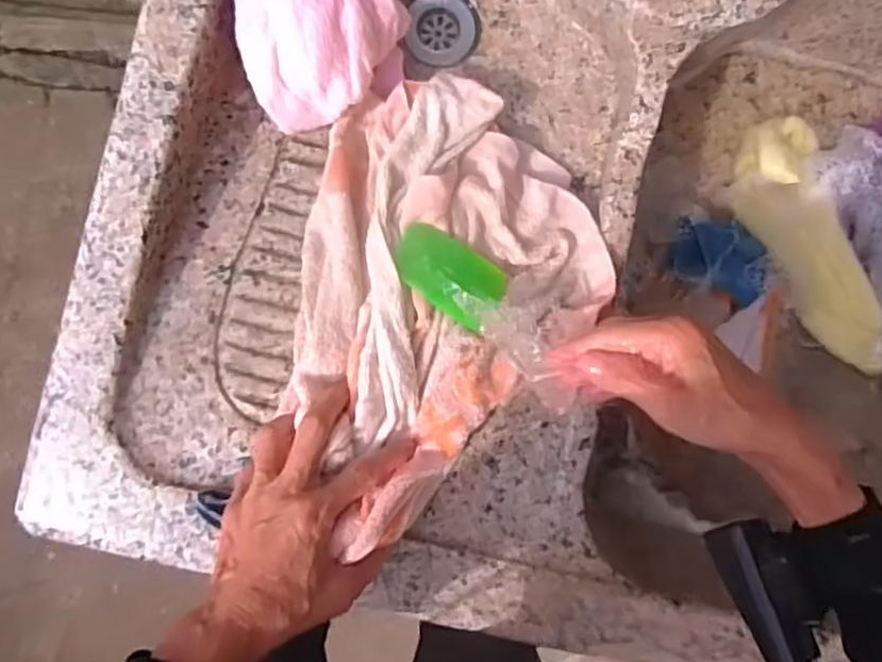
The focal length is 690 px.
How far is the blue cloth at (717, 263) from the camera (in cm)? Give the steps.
Opposite edges: (667, 262), (768, 262)
True size ≈ 9.4 cm
Size in pixels = 768 − 667 = 101 px
Distance from the camera = focal length × true size ÷ size in pixels = 690 × 9.4 ÷ 101 = 64.2 cm
